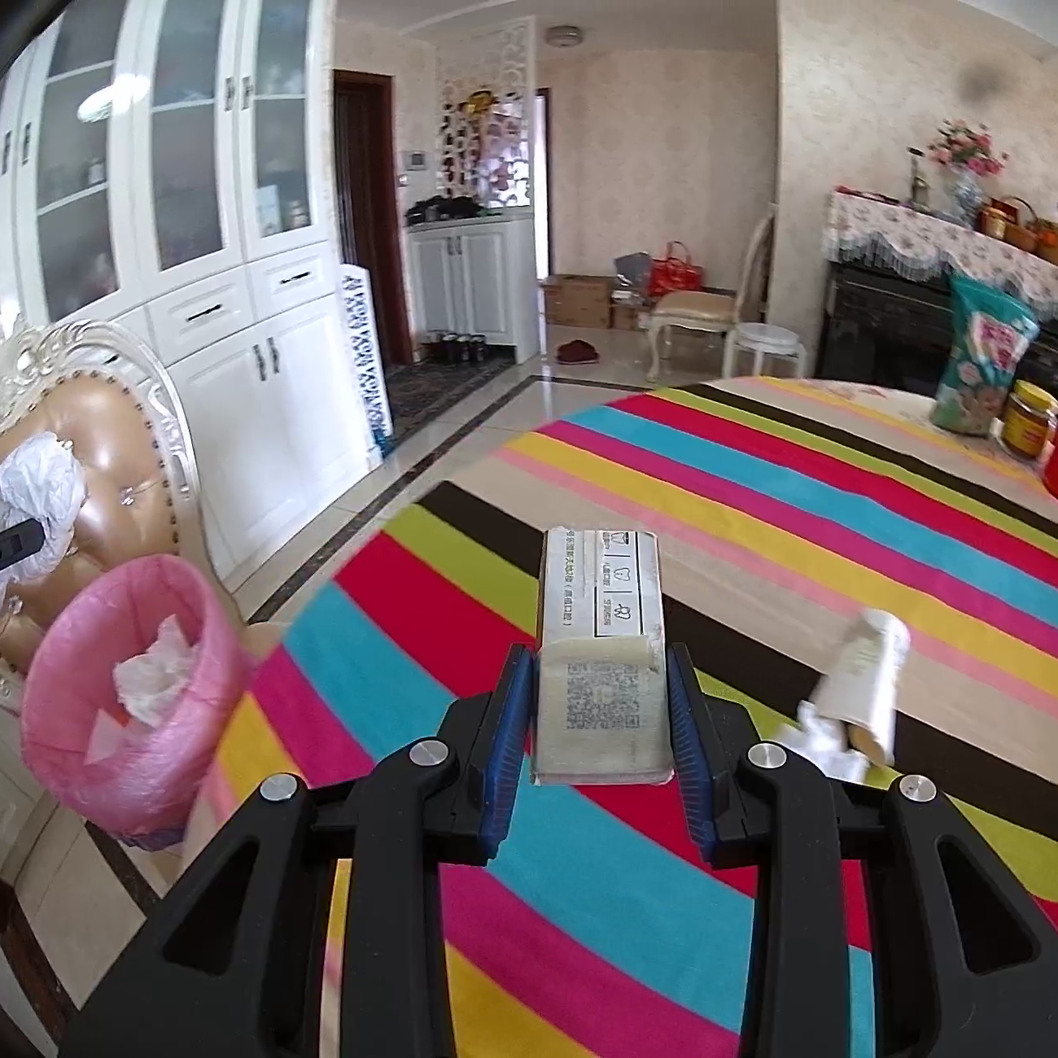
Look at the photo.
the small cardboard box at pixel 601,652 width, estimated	3.0 cm
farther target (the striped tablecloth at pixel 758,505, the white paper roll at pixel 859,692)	the striped tablecloth
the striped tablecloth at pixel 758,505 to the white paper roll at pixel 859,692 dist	23.9 cm
